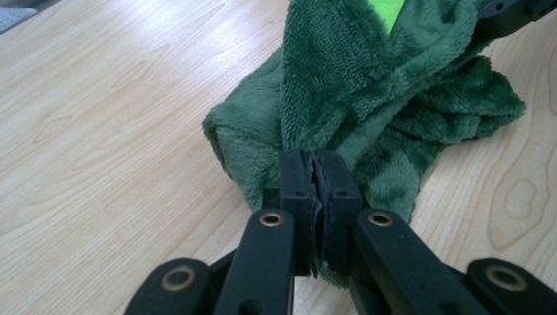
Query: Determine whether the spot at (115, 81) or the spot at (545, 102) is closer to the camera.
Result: Pretty sure it's the spot at (545, 102).
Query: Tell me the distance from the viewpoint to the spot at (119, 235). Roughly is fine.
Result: That's 169 millimeters.
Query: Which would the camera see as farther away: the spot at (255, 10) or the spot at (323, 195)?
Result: The spot at (255, 10) is the more distant one.
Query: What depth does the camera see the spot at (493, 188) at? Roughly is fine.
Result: Around 154 millimeters.
